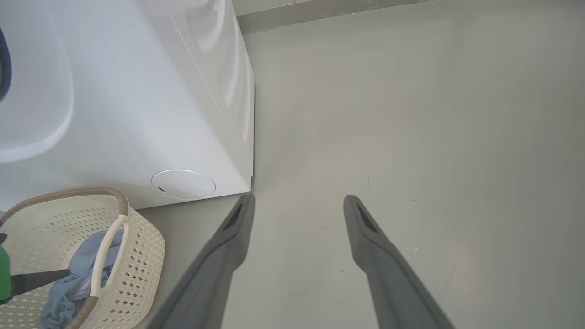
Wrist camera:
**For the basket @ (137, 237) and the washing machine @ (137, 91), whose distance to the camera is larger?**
The basket.

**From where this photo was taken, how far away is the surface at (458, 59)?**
52.3 cm.

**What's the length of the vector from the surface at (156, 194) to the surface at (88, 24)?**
28.7 cm.

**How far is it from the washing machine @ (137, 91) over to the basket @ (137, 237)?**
21.6 cm.

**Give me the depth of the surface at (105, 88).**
22.2 cm.

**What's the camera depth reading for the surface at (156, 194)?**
39.5 cm.

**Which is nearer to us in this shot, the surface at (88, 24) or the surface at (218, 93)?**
The surface at (88, 24).

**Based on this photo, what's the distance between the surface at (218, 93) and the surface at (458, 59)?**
56.0 cm.

